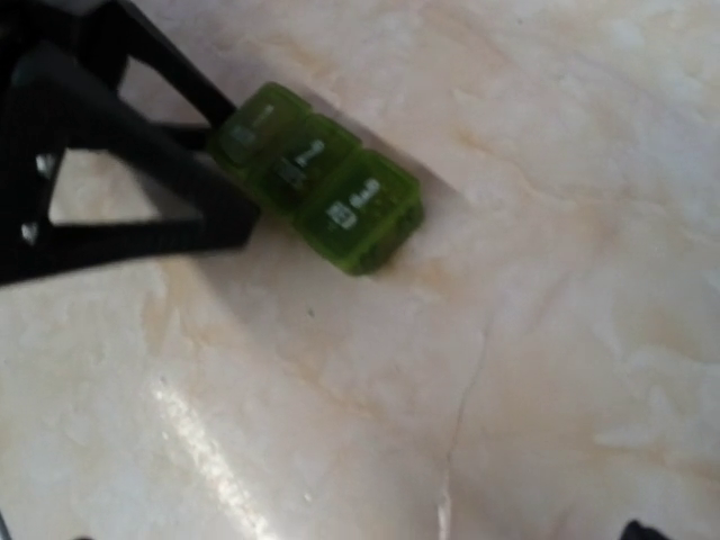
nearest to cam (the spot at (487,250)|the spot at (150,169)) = spot at (150,169)
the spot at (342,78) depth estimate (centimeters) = 25.0
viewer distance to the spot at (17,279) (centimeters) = 14.6
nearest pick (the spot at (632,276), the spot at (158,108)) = spot at (632,276)
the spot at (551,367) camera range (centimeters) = 17.9
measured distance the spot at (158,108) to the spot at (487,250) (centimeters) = 18.1
